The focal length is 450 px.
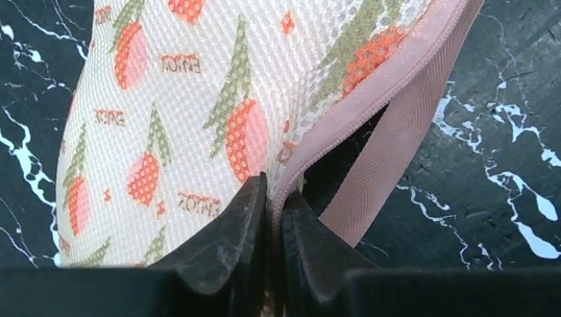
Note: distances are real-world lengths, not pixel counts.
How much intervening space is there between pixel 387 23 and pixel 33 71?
0.726 ft

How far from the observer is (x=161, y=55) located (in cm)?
16.9

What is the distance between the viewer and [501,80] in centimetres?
21.3

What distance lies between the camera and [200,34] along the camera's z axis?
0.513 ft

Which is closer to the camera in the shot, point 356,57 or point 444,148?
point 356,57

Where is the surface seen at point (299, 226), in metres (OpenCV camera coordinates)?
(0.004, 0.015, 0.100)

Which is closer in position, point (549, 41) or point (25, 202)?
point (549, 41)

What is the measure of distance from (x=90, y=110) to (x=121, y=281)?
18.0 cm

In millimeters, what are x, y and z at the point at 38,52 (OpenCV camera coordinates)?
(-139, -61, 253)

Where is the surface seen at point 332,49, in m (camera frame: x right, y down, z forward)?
(0.015, -0.031, 0.125)

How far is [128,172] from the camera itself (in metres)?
0.189

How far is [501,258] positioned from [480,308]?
8.97 inches

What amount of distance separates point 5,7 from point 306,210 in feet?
0.772

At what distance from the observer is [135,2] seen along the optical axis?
0.173 meters

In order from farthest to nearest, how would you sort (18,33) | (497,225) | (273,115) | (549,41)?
(18,33) > (497,225) > (549,41) > (273,115)

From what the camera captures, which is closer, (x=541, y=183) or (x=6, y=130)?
(x=541, y=183)

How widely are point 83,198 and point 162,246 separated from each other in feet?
0.178

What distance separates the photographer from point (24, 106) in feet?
0.864

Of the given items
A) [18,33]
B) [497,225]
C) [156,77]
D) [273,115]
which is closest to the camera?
[273,115]

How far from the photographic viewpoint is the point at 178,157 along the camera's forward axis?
6.74 inches

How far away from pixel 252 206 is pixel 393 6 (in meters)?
0.064

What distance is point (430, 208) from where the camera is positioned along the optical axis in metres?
0.234

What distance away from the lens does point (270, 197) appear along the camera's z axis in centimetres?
12.3
